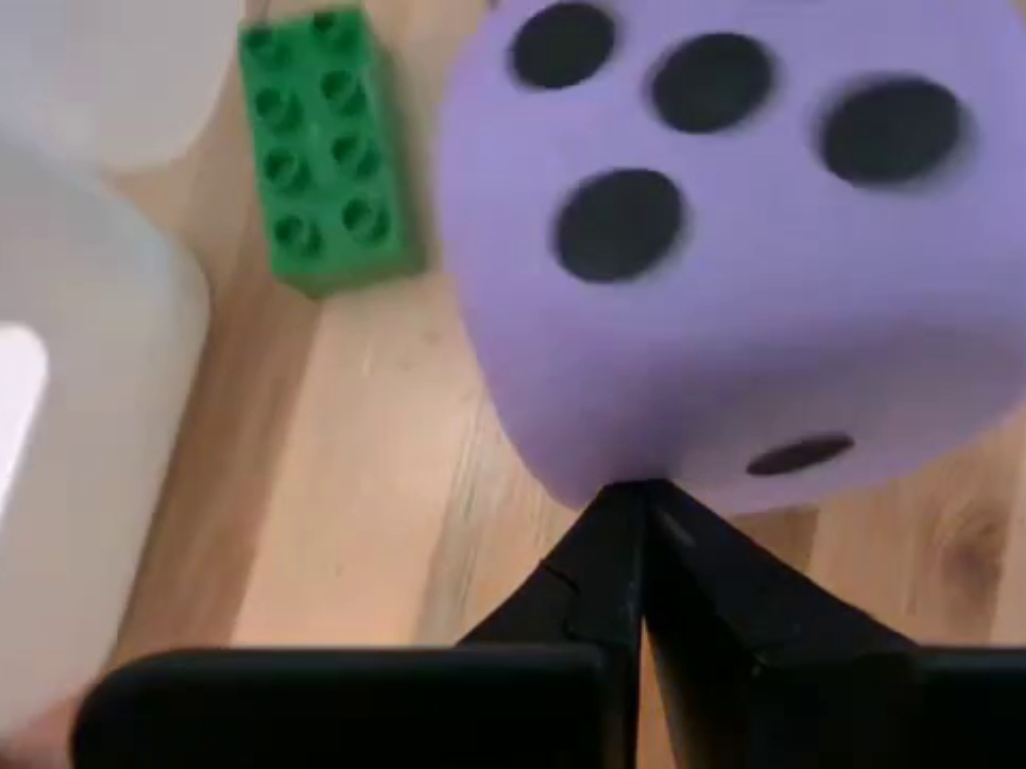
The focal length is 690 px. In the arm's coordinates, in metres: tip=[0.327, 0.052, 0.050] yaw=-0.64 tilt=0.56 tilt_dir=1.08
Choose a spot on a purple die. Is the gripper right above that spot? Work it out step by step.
Purple die: at (762, 203)
Where the gripper would land: (650, 519)
Offset right in the image ≈ 0.016 m
Offset up in the image ≈ 0.037 m
Image right, in the arm's axes = (cos(yaw), sin(yaw)) = (cos(-0.64), sin(-0.64)) = (0.802, -0.597)
Image up, in the arm's axes = (-sin(yaw), cos(yaw)) = (0.597, 0.802)
Move = offset right × image right + offset up × image up = 0.016 × (0.802, -0.597) + 0.037 × (0.597, 0.802) = (0.035, 0.020) m
Goal = tip + move = (0.327, 0.052) + (0.035, 0.020) = (0.362, 0.072) m
Distance to move = √(0.035² + 0.020²) = 0.040 m
Lined up (within 0.02 m)? 0.040 ≥ 0.02, so no
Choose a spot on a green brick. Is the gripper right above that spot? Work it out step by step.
Green brick: at (315, 73)
Where the gripper would land: (650, 519)
Offset right in the image ≈ -0.077 m
Offset up in the image ≈ 0.105 m
Image right, in the arm's axes = (cos(yaw), sin(yaw)) = (cos(-0.64), sin(-0.64)) = (0.802, -0.597)
Image up, in the arm's axes = (-sin(yaw), cos(yaw)) = (0.597, 0.802)
Move = offset right × image right + offset up × image up = -0.077 × (0.802, -0.597) + 0.105 × (0.597, 0.802) = (0.001, 0.130) m
Goal = tip + move = (0.327, 0.052) + (0.001, 0.130) = (0.328, 0.182) m
Distance to move = √(0.001² + 0.130²) = 0.130 m
Lined up (within 0.02 m)? 0.130 ≥ 0.02, so no
